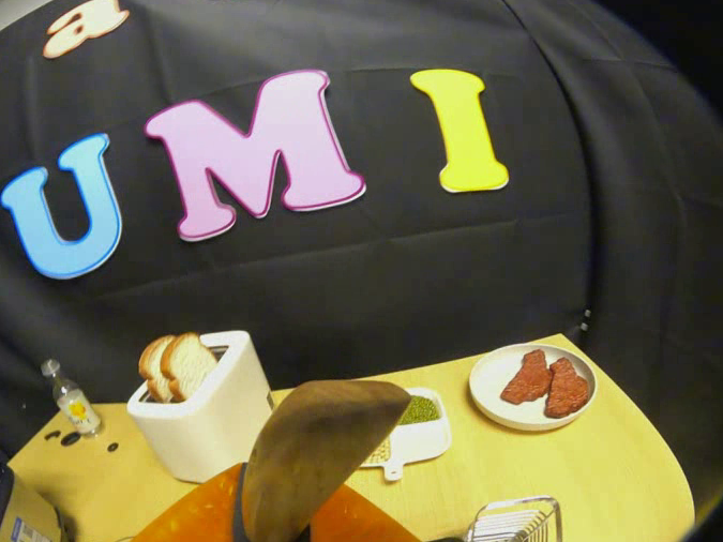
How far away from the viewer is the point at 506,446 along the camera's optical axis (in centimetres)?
38.4

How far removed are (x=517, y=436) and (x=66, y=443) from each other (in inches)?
33.36

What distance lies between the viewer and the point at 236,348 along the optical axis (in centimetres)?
47.3

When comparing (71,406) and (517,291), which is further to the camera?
(517,291)

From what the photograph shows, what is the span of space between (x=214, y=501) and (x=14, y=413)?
3.747 feet

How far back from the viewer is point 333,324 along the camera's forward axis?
2.355ft

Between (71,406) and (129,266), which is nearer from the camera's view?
(71,406)

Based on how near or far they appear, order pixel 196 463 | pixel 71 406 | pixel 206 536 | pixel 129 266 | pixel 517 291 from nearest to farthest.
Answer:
pixel 206 536 → pixel 196 463 → pixel 71 406 → pixel 129 266 → pixel 517 291

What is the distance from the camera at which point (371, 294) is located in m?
0.719

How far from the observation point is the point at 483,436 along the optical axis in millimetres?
414

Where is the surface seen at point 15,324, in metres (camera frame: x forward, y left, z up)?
(0.522, 0.855, -0.121)

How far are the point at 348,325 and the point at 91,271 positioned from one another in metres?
0.594

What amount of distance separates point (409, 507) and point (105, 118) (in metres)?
0.963

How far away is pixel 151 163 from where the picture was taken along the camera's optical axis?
0.580 m

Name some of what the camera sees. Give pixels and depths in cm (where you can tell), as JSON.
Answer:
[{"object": "small bottle", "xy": [73, 401], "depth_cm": 43.3}, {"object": "small wire basket", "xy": [517, 540]}, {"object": "wooden spoon", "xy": [314, 454], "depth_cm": 7.3}, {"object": "white plate", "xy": [531, 385], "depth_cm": 47.8}, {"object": "white toaster", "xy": [207, 417], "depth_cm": 35.2}]

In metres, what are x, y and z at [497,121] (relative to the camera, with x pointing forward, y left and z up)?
(0.695, -0.347, 0.400)

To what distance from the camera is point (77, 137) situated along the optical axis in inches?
20.42

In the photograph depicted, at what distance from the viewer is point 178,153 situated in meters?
0.588
